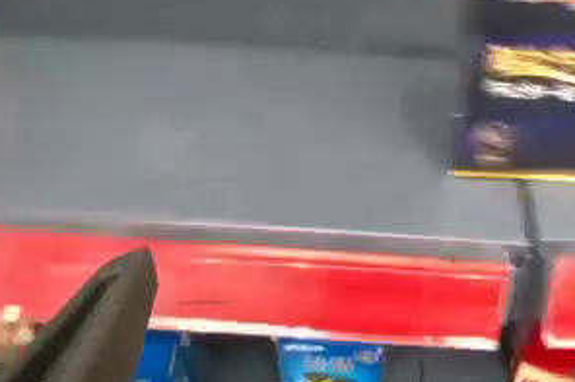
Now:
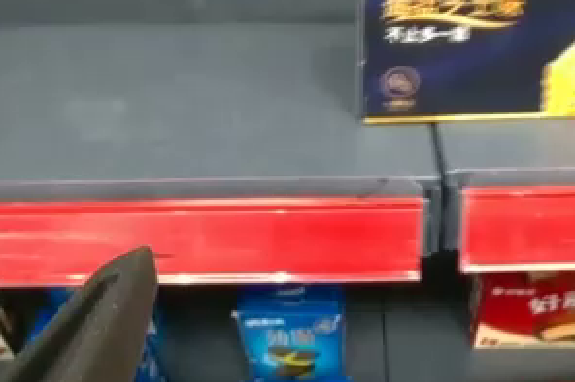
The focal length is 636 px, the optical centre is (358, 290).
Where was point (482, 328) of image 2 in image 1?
[524, 367]
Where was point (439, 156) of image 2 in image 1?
[530, 220]
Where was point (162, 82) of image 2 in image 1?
[235, 112]
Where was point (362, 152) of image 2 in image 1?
[446, 208]
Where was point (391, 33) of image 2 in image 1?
[496, 88]
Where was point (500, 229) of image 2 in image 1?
out of view
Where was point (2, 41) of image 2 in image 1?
[71, 54]
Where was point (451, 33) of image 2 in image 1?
[563, 93]
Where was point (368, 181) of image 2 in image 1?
[453, 243]
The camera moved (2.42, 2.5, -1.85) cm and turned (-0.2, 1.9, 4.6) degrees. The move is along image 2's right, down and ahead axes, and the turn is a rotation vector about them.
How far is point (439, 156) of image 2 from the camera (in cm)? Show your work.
Same point in image 1: (530, 220)
Lens distortion: small
Without the rotation = (530, 220) rotated by (0.2, -1.9, -4.6) degrees = (501, 206)
Shift in x = 501 - 439 = 62 px
Pixels from centre = 501 - 358 = 143 px
Depth = (focal length * move right - pixels from centre * move ahead) / shift = (636 * 2.42 - 143 * (-1.85)) / 62 = (1539.12 - (-264.55)) / 62 = 1803.67 / 62 = 29.1 cm
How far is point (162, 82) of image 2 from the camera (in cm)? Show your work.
Same point in image 1: (235, 112)
Lens distortion: small
Without the rotation = (235, 112) rotated by (0.2, -1.9, -4.6) degrees = (199, 120)
Shift in y = 120 - 82 = 38 px
Pixels from centre = 120 - 290 = -170 px
Depth = (focal length * move down - pixels from centre * move ahead) / shift = (636 * 2.5 - (-170) * (-1.85)) / 38 = (1590 - 314.5) / 38 = 1275.5 / 38 = 33.6 cm
